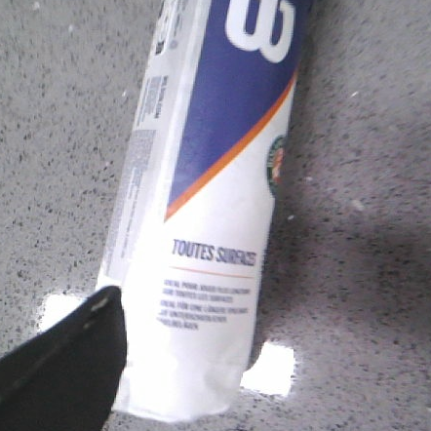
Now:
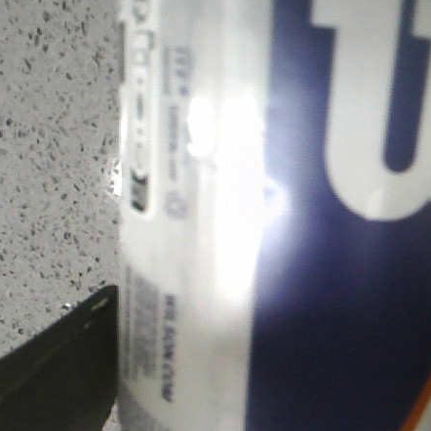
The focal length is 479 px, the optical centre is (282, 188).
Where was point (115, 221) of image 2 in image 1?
[126, 139]
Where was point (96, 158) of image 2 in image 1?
[120, 104]
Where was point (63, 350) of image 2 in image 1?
on the gripper
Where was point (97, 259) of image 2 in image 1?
[112, 161]
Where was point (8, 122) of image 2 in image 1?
[73, 86]
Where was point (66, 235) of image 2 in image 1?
[95, 147]
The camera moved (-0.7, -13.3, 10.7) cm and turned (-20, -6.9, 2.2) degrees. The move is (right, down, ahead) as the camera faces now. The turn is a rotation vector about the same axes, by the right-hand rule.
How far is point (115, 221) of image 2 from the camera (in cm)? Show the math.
Match in image 1: (126, 139)
Lens distortion: small
With the camera's turn undone = (126, 139) rotated by (20, 6.9, -2.2) degrees = (171, -34)
Disparity in y = -34 - 221 = -255 px
Pixels from centre = -34 - 188 = -222 px
Depth = (focal length × move down - pixels from centre × move ahead) / disparity = (479 × (-13.3) - (-222) × 10.7) / (-255) = (-6370.7 - (-2375.4)) / (-255) = -3995.3 / (-255) = 15.7 cm
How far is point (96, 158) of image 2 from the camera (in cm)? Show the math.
Match in image 1: (120, 104)
Lens distortion: small
With the camera's turn undone = (120, 104) rotated by (20, 6.9, -2.2) degrees = (159, -75)
Disparity in y = -75 - 158 = -233 px
Pixels from centre = -75 - 188 = -263 px
Depth = (focal length × move down - pixels from centre × move ahead) / disparity = (479 × (-13.3) - (-263) × 10.7) / (-233) = (-6370.7 - (-2814.1)) / (-233) = -3556.6 / (-233) = 15.3 cm
